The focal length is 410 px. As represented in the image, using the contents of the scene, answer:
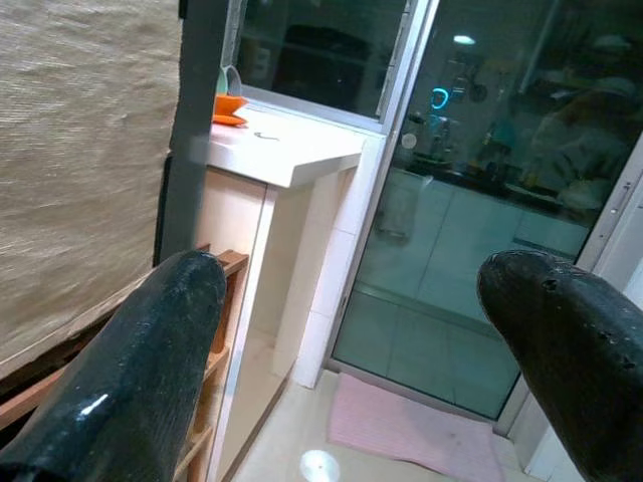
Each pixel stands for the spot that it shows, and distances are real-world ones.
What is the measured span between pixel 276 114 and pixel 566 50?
2.564 ft

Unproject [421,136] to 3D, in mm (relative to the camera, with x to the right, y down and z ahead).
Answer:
(291, -299, 1177)

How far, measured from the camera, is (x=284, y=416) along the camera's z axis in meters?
1.144

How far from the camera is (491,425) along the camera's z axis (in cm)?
131.1

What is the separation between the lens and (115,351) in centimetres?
6.0

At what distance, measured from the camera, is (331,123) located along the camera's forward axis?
3.630 ft

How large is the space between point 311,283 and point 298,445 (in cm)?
42.5

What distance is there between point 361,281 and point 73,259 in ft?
3.594

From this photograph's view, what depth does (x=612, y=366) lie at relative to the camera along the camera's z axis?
0.208ft

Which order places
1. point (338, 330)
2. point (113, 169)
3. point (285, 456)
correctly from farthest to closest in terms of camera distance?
point (338, 330) > point (285, 456) > point (113, 169)

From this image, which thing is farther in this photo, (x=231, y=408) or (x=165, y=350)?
(x=231, y=408)

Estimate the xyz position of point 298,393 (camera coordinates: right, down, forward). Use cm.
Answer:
(-7.0, 47.6, 124.5)

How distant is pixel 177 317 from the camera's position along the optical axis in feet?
0.233

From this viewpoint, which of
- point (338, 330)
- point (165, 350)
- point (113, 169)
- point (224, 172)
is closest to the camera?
point (165, 350)

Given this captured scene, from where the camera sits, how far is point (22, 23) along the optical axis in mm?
233

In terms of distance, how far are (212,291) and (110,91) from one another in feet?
0.921

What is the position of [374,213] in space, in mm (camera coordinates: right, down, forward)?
(161, -77, 1241)

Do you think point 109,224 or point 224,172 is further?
point 224,172

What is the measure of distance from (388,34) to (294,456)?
3.716ft

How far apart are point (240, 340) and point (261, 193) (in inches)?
10.56

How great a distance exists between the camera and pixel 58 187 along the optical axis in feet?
0.924

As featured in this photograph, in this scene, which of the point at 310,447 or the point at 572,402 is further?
the point at 310,447

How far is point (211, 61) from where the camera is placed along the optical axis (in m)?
0.439
